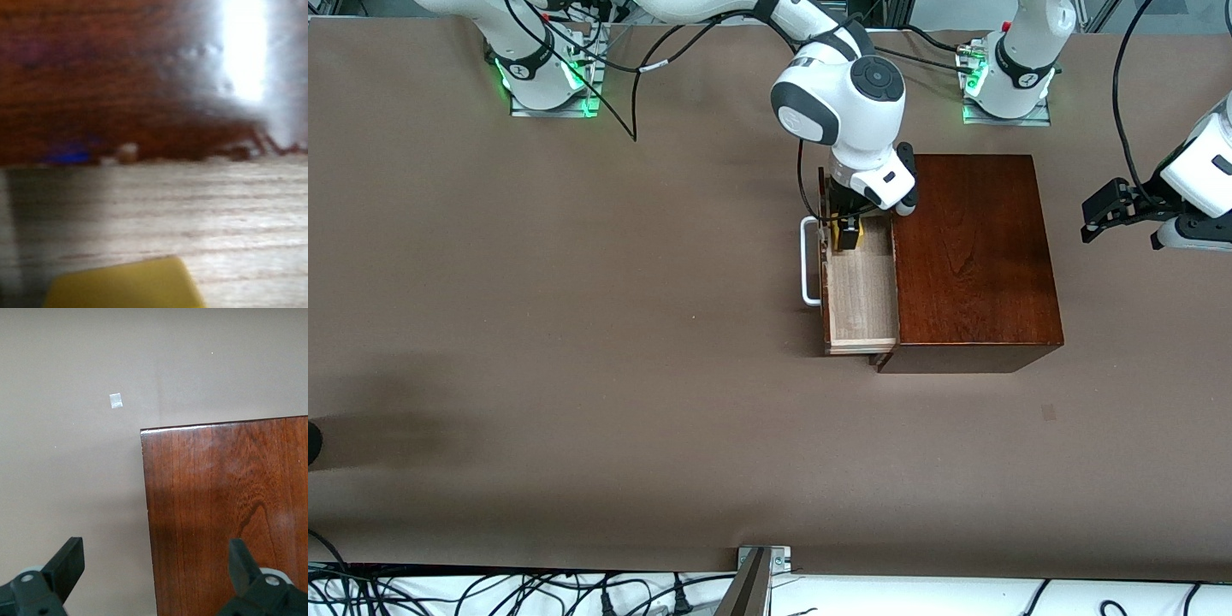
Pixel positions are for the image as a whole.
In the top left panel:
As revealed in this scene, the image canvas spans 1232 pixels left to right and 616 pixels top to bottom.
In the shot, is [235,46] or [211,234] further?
[211,234]

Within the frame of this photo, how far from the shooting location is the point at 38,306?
0.16 meters

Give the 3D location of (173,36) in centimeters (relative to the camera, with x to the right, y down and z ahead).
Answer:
(0.3, -1.8, 7.1)

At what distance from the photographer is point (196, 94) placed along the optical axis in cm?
7.1

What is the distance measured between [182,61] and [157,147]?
0.047 feet

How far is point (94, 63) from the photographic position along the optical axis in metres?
0.07

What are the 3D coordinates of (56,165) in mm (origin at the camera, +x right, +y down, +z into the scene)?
(-16, 2, 69)

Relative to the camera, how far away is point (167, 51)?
7.0 centimetres

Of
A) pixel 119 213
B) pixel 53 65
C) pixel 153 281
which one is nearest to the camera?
pixel 53 65

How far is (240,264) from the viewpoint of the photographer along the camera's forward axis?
16.7cm

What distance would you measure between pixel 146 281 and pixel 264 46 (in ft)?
0.30

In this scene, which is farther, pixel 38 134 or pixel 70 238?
pixel 70 238

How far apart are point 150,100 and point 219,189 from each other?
0.326 ft

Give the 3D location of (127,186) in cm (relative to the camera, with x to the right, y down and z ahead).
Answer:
(-1.0, 1.2, 16.0)

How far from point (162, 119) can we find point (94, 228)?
0.10m

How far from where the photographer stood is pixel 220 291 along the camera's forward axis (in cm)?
16.7

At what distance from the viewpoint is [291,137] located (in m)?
0.07

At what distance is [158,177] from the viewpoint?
6.34 inches

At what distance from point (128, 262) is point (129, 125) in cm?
10.2

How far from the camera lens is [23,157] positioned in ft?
0.23

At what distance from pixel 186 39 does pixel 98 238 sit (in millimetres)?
105

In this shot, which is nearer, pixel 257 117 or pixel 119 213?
pixel 257 117

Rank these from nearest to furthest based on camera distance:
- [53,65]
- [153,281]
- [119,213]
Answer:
[53,65]
[153,281]
[119,213]
